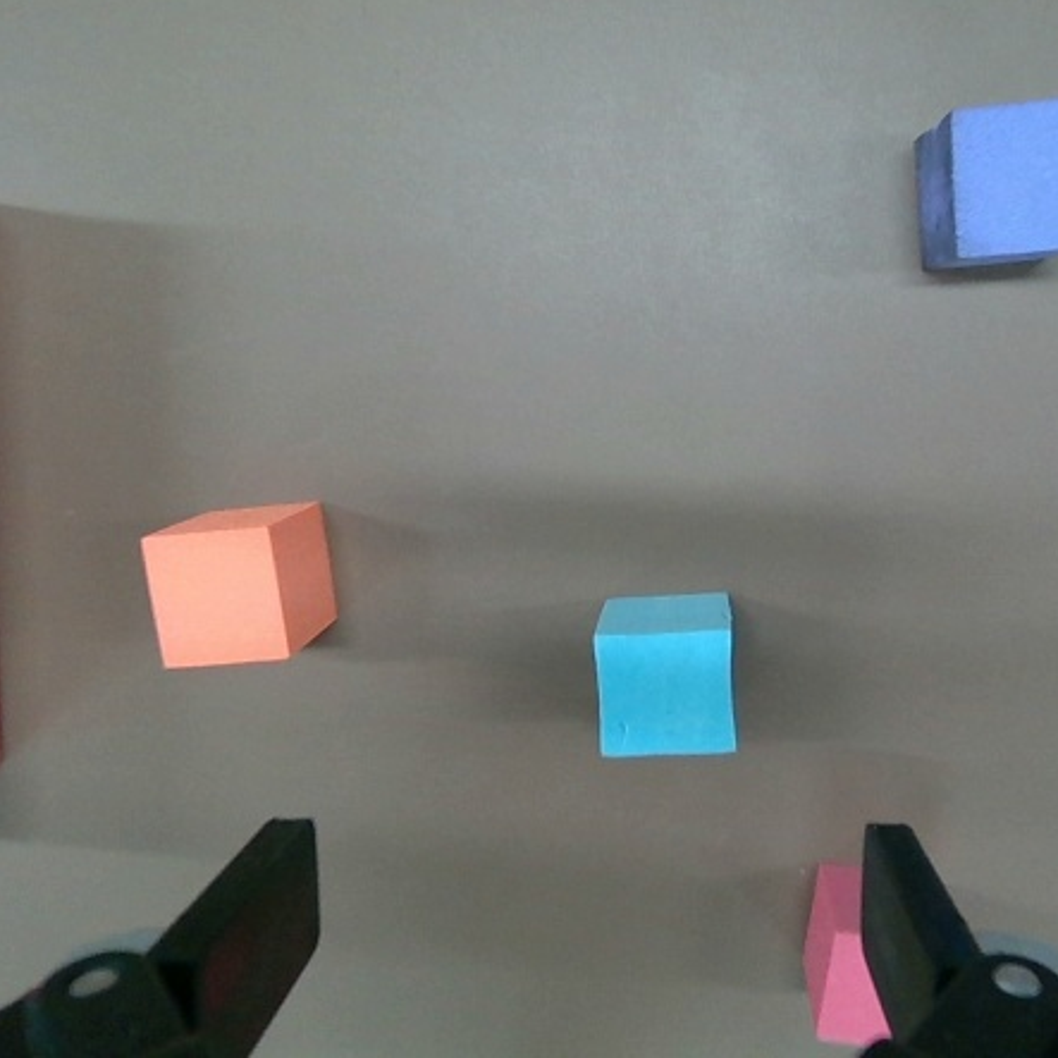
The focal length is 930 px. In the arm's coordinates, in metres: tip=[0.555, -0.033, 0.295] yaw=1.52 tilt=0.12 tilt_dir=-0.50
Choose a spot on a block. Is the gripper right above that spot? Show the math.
Block: at (662, 646)
Spot straight below the gripper: (664, 500)
Error right in the image ≈ 0.002 m
Error up in the image ≈ -0.053 m
Image right, in the arm's axes = (cos(yaw), sin(yaw)) = (cos(1.52), sin(1.52)) = (0.051, 0.999)
Image up, in the arm's axes = (-sin(yaw), cos(yaw)) = (-0.999, 0.051)
Move = error right × image right + error up × image up = 0.002 × (0.051, 0.999) + (-0.053) × (-0.999, 0.051) = (0.053, -0.001) m
Target = tip + move = (0.555, -0.033) + (0.053, -0.001) = (0.608, -0.034) m
Length of the move = √(0.053² + (-0.001)²) = 0.053 m
Lined up (within 0.02 m)? 0.053 ≥ 0.02, so no
